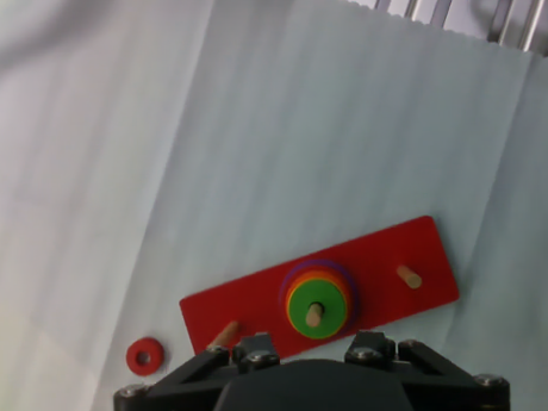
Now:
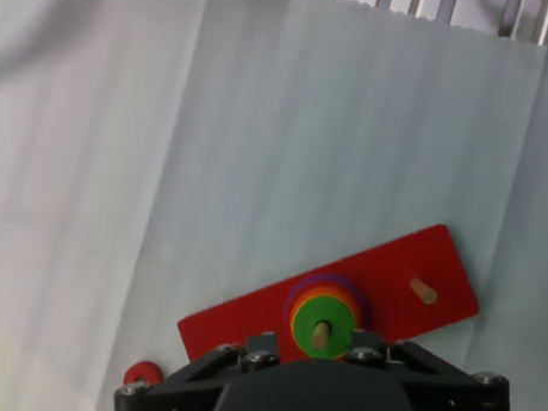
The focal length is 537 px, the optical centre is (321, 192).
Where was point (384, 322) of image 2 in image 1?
[372, 305]
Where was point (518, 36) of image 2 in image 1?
[506, 42]
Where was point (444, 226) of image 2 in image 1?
[430, 218]
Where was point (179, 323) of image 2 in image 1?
[181, 302]
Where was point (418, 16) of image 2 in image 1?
[414, 19]
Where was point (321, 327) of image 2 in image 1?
[314, 308]
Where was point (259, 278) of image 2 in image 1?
[256, 261]
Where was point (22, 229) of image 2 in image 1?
[33, 209]
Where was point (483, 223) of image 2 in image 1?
[466, 216]
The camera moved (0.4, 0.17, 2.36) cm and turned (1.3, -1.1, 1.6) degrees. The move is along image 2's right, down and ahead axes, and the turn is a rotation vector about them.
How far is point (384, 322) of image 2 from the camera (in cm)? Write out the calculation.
Match in image 1: (372, 305)
Lens distortion: small
Corrected for the turn = (372, 305) rotated by (-1.3, 1.1, -1.6) degrees = (386, 316)
Shift in y = 316 − 322 = -6 px, too small to triangulate
Estimated depth ≈ 32.9 cm
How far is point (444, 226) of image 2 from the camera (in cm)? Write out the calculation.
Match in image 1: (430, 218)
Lens distortion: small
Corrected for the turn = (430, 218) rotated by (-1.3, 1.1, -1.6) degrees = (442, 227)
Shift in x = 442 − 444 = -2 px, too small to triangulate
Estimated depth ≈ 33.0 cm
